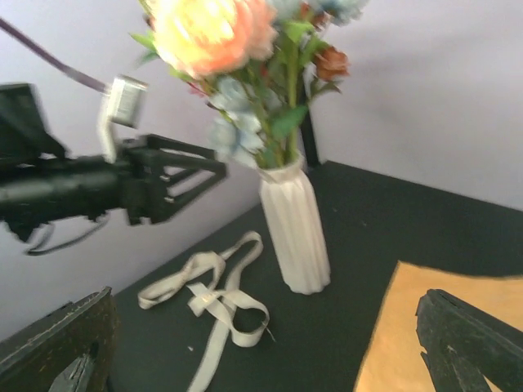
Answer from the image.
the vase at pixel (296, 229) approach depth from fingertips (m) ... 0.34
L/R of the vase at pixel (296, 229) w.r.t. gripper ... right
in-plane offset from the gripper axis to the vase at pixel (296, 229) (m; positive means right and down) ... [0.05, 0.18]
